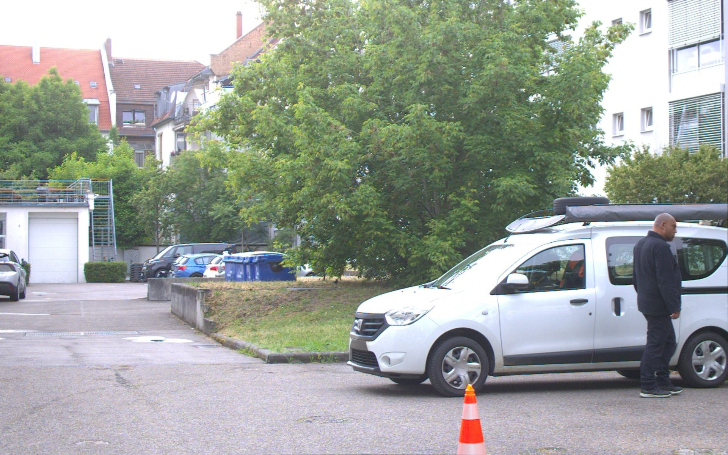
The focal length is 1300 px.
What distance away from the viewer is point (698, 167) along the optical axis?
31.9 meters

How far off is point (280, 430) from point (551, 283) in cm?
497

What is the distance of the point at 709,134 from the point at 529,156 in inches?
610

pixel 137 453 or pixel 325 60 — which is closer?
pixel 137 453

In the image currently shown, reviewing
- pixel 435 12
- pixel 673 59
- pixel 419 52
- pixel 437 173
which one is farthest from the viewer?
pixel 673 59

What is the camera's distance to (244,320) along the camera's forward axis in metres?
24.3

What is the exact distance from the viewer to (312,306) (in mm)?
24283

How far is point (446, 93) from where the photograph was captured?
2362 cm

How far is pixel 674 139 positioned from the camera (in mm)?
39578

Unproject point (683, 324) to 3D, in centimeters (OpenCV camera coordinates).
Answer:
(307, 96, 1235)

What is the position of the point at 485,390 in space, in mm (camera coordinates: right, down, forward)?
(1224, 1647, 12826)

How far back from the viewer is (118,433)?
10.5 metres

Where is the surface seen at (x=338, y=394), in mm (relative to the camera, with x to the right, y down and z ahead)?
(-252, 1816, 13829)

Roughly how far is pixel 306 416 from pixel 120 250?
66927mm

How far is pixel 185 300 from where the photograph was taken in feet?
100.0

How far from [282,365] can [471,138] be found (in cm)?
715

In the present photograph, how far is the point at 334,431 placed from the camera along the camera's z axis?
10.8 meters

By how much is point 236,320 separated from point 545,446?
15.1 meters

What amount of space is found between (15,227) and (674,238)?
5660 cm

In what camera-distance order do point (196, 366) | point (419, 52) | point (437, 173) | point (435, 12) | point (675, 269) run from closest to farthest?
point (675, 269) < point (196, 366) < point (437, 173) < point (419, 52) < point (435, 12)

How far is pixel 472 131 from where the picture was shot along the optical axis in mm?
23336

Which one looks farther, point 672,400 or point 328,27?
point 328,27

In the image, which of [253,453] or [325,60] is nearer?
[253,453]
